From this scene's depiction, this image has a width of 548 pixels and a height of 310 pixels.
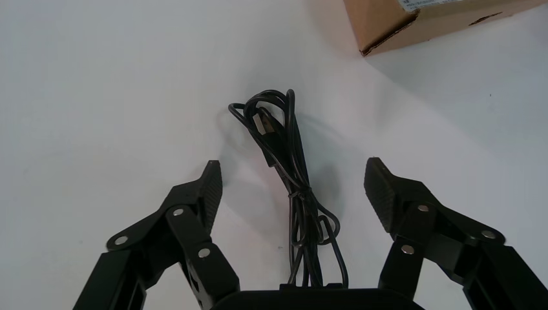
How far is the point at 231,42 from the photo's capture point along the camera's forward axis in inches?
6.49

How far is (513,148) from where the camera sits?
0.738ft

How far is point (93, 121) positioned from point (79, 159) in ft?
0.068

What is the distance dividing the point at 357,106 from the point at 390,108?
1.02 inches

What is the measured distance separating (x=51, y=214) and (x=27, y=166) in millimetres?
26

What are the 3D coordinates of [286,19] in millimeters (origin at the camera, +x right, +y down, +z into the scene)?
(7, -87, 175)

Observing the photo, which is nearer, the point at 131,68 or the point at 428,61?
the point at 131,68

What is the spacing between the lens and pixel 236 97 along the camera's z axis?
165mm

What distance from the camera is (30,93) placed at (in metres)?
0.137

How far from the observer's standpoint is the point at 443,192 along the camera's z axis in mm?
205

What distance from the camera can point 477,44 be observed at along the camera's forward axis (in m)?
0.218

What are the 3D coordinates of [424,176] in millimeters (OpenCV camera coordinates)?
(106, 13, 200)

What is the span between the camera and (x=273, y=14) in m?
0.173

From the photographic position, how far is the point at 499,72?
22.3cm

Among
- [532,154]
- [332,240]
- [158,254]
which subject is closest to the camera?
[158,254]

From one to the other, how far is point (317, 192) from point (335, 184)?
0.013m

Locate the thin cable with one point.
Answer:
(290,168)

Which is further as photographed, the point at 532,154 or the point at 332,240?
the point at 532,154
